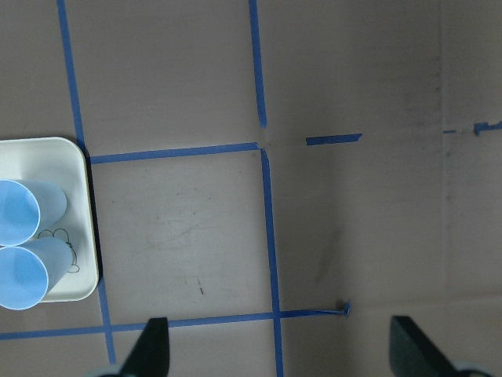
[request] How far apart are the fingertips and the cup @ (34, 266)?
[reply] Approx. 0.417 meters
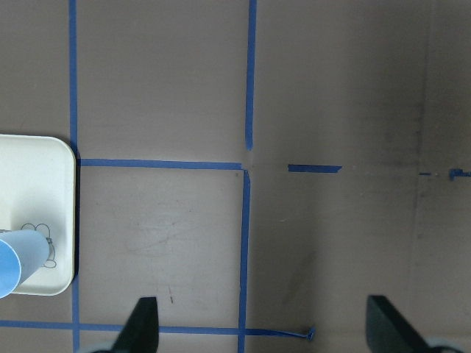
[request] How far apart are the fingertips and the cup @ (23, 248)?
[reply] Approx. 0.377 meters
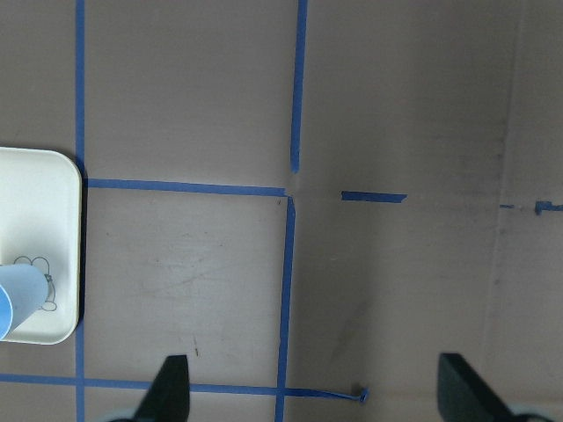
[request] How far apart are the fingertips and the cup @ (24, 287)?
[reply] Approx. 0.382 meters
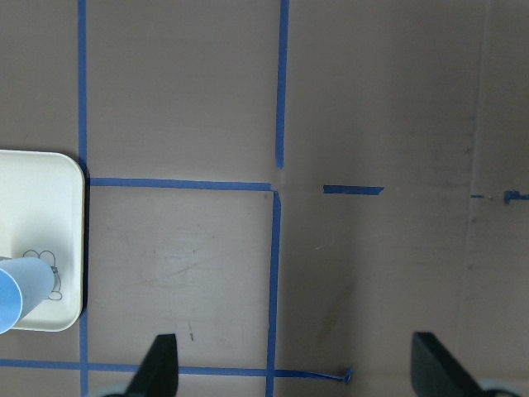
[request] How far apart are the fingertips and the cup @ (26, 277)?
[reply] Approx. 0.380 meters
